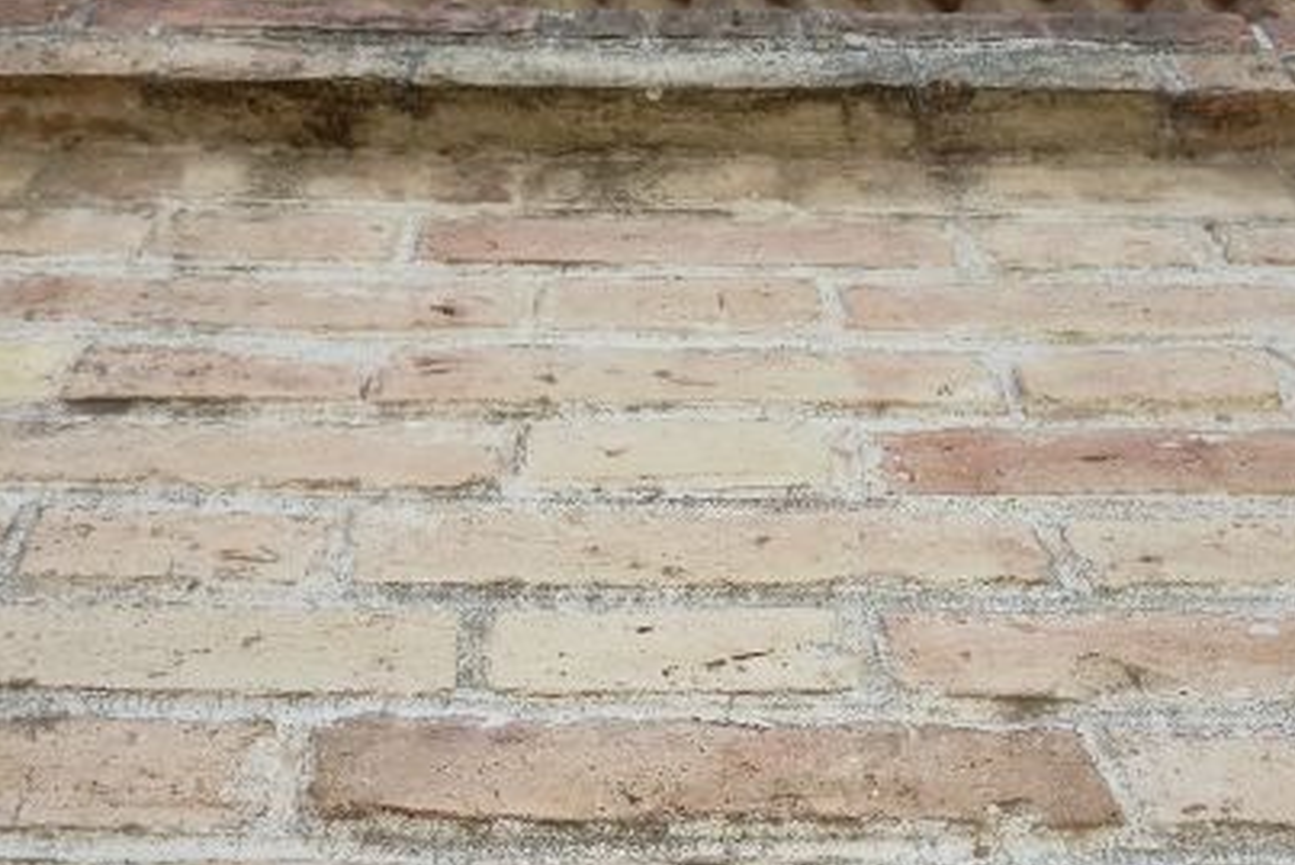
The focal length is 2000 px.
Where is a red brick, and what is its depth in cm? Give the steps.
Pixel: (708, 770)
Endpoints: (322, 770), (1100, 783)
Apparent span = √((1100 - 322)² + (783 - 770)²) = 778 px
Real span ≈ 23.2 cm
Distance from the camera = focal length × real span / apparent span = 2000 × 23.2 / 778 = 59.6 cm
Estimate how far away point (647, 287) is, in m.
0.78
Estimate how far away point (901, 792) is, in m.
0.59
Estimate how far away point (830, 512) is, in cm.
67.9
